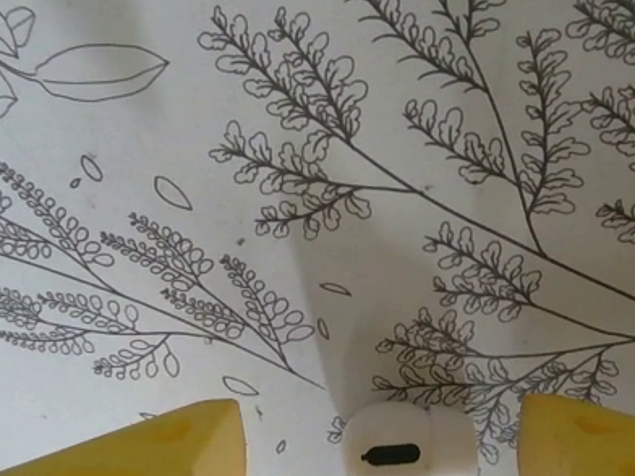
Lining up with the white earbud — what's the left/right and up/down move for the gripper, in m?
0.004 to the right; 0.010 down
